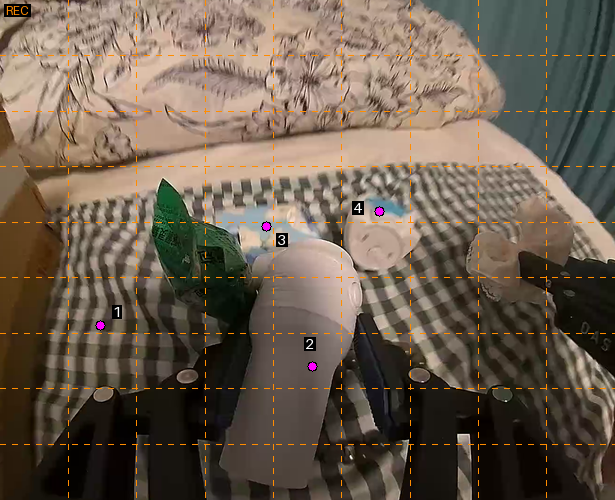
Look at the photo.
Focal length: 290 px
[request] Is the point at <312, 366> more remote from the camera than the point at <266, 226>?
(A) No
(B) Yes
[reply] A
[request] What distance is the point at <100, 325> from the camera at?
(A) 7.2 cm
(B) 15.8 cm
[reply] B
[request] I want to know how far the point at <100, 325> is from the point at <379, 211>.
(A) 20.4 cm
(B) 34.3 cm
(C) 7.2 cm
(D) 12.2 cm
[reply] A
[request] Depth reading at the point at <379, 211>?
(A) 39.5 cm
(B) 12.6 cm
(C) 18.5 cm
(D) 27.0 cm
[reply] C
